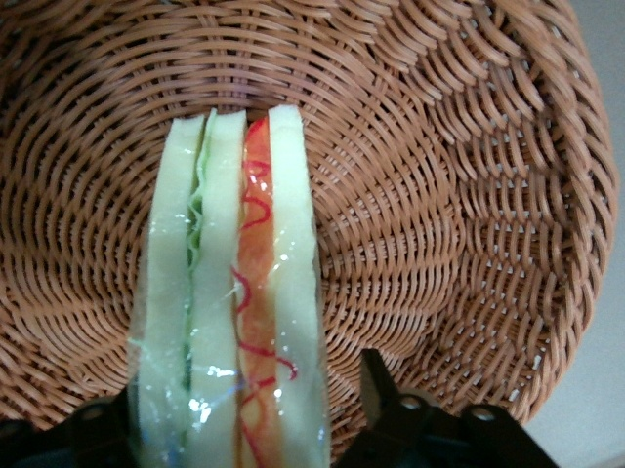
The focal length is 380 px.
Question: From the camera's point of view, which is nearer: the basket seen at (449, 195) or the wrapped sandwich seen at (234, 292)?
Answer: The wrapped sandwich.

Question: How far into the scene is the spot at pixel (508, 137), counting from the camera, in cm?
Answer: 14 cm.

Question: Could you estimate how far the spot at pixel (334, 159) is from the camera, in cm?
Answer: 16 cm.

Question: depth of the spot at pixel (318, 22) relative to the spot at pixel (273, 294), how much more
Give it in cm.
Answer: 3 cm.

